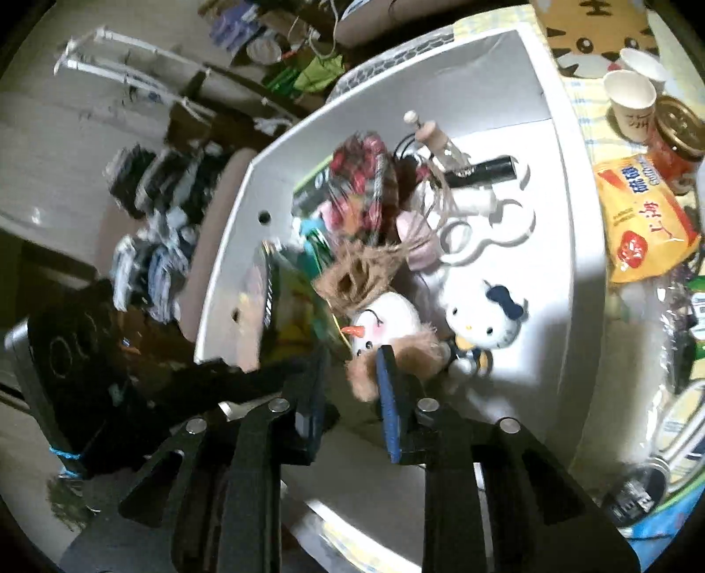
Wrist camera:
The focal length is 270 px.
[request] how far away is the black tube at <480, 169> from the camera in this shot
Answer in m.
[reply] 0.171 m
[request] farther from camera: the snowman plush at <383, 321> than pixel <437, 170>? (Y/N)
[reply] N
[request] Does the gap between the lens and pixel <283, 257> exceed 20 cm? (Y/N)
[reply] Y
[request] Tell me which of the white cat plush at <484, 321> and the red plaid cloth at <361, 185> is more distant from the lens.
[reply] the red plaid cloth
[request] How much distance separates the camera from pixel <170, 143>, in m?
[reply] 1.122 m
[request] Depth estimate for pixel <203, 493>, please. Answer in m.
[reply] 0.048 m
